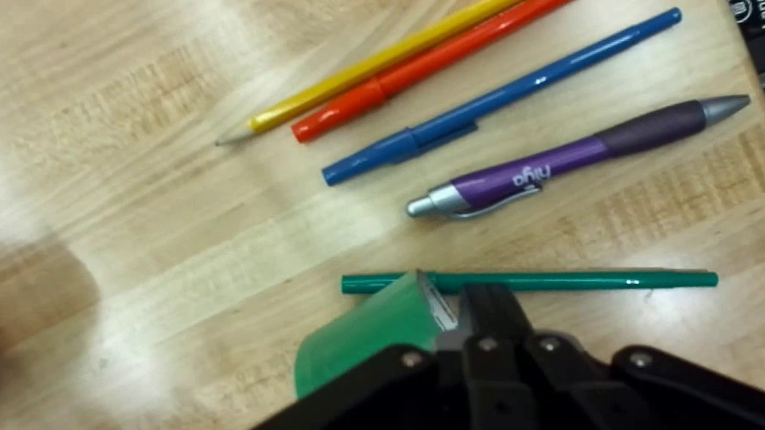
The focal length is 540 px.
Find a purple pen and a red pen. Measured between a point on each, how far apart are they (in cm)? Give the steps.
Purple pen: pixel (487, 188), depth: about 21.2 cm
Red pen: pixel (393, 81), depth: about 21.1 cm
Gap across the image: about 5.6 cm
Depth gap = 21.2 - 21.1 = 0.1 cm
Total distance = sqrt(gap across the image^2 + depth gap^2) = sqrt(5.6^2 + 0.1^2) = 5.6 cm
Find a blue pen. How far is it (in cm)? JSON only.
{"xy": [452, 125], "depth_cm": 21.3}
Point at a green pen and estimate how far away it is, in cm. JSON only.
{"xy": [617, 279], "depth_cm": 22.1}
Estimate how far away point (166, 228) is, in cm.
23.0
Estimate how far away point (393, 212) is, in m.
0.227
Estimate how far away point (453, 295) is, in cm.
22.9
